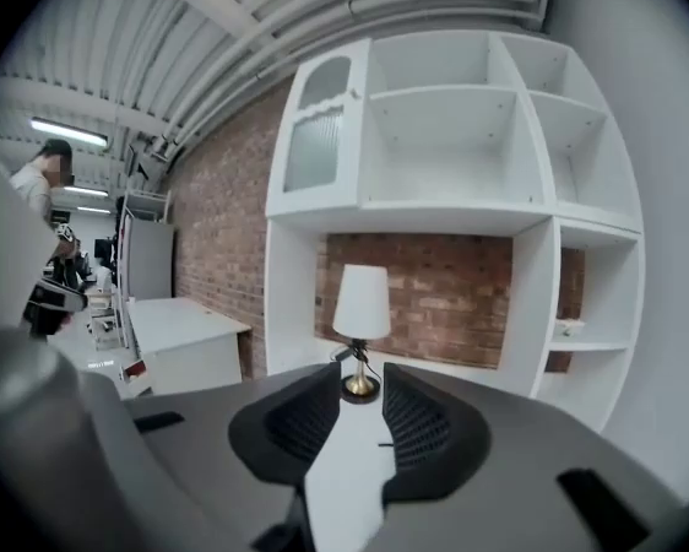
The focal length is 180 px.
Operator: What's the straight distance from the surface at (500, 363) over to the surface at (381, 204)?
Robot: About 58.8 centimeters.
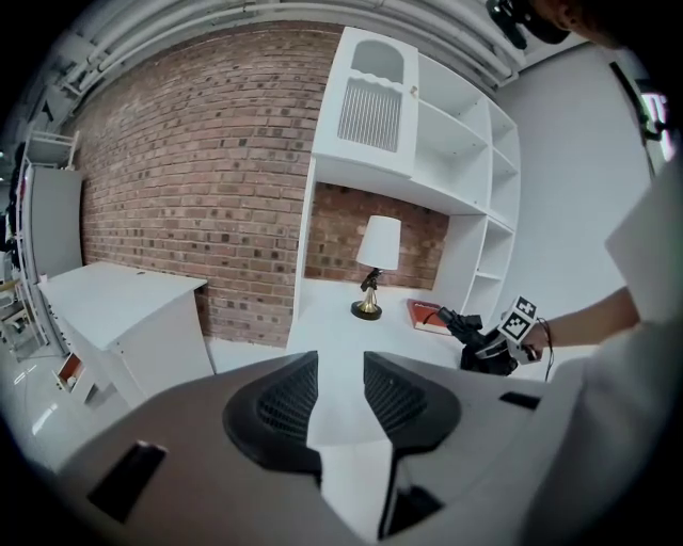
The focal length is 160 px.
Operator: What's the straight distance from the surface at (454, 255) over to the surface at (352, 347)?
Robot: About 66.2 centimeters.
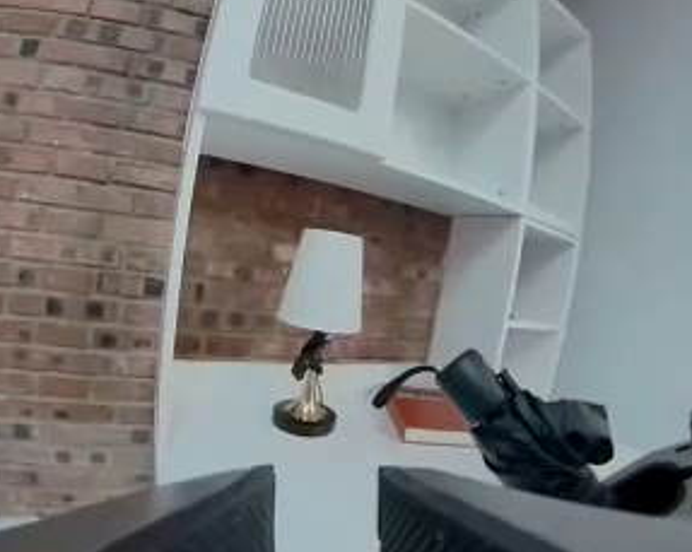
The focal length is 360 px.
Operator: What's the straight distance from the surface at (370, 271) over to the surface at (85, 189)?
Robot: About 70.7 centimeters.
